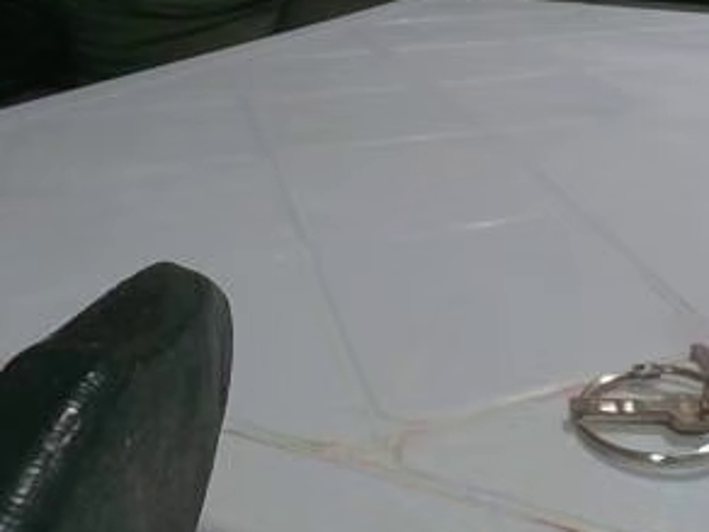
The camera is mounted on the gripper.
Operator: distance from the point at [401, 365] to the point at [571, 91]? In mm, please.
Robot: I'd say 338 millimeters.
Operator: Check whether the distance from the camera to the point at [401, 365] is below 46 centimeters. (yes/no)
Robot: Yes
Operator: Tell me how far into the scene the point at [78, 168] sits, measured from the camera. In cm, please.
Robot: Roughly 41.7 centimeters from the viewpoint.
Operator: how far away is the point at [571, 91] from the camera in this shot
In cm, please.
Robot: 55.0 centimeters or so.
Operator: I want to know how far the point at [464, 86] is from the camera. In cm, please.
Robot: 56.3 centimeters, roughly.
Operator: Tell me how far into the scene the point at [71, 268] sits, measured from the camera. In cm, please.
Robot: It's roughly 31.9 centimeters from the lens.
